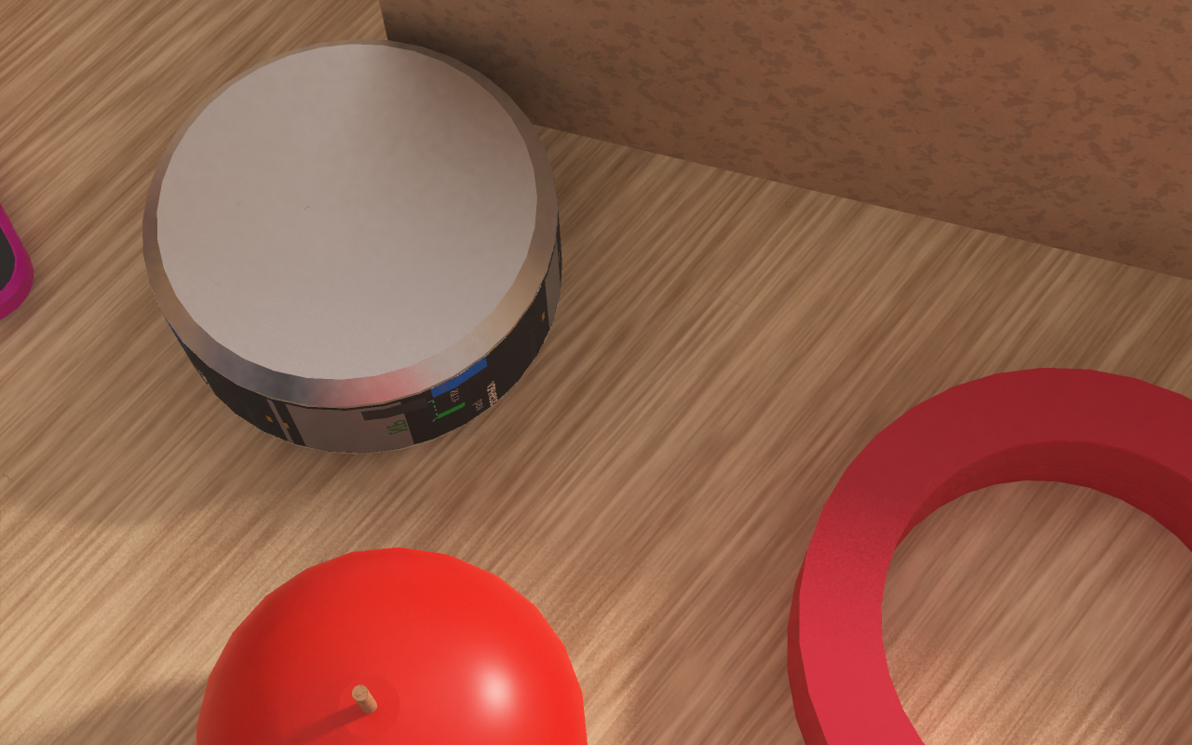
**Question:** Find the depth of the spot at pixel (415, 585). Tell me briefly.
**Answer:** 0.279m, roughly.

**Question:** Find the depth of the spot at pixel (194, 284). Tell me briefly.
**Answer:** 0.327m, roughly.

**Question:** Find the depth of the spot at pixel (806, 14). Tell me briefly.
**Answer:** 0.315m, roughly.

